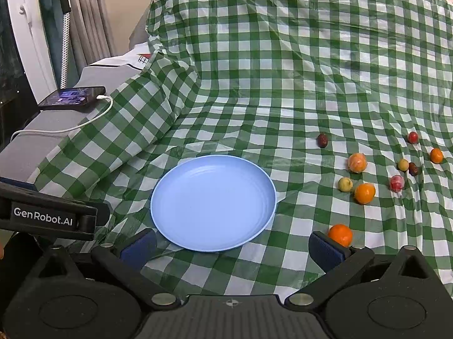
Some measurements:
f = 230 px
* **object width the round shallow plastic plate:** 19.9 cm
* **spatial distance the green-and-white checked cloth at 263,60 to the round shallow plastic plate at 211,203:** 45.5 cm
